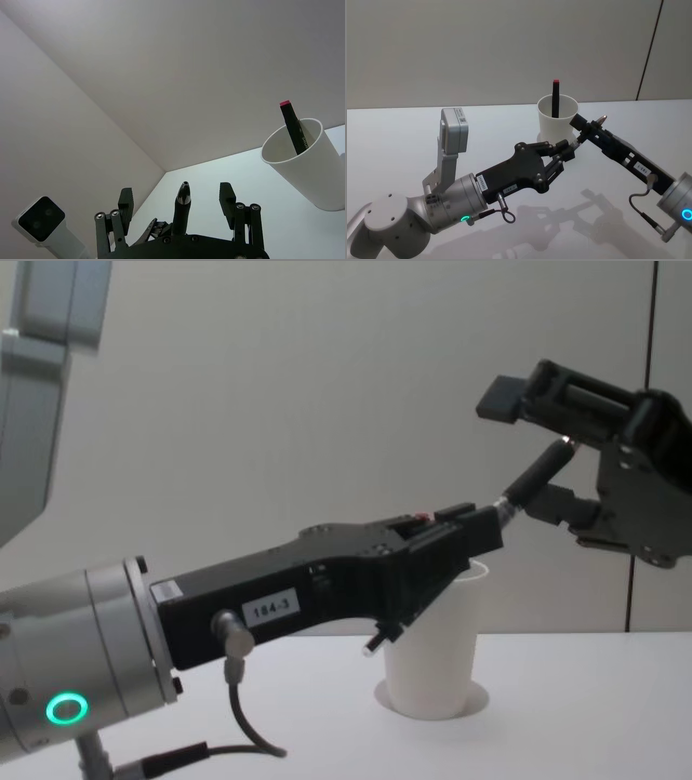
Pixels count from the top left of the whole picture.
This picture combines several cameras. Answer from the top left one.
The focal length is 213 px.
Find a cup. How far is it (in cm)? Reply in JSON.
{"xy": [307, 173], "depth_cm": 26.4}
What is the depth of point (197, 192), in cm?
61.5
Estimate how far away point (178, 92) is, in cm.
58.3
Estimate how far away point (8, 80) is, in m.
0.717
